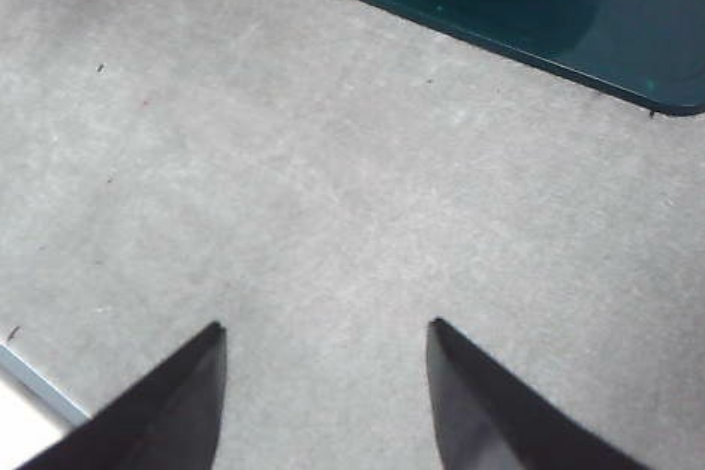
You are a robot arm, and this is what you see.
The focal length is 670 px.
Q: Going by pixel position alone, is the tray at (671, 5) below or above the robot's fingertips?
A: The tray at (671, 5) appears above the robot's fingertips in the picture.
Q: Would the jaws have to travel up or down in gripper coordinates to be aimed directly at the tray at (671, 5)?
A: Move up.
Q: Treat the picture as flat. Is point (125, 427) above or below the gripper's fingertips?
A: Point (125, 427) appears below the gripper's fingertips in the picture.
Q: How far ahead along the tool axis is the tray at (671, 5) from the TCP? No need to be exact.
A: Something like 22 centimeters.
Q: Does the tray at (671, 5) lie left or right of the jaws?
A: Right, as far as I can tell.
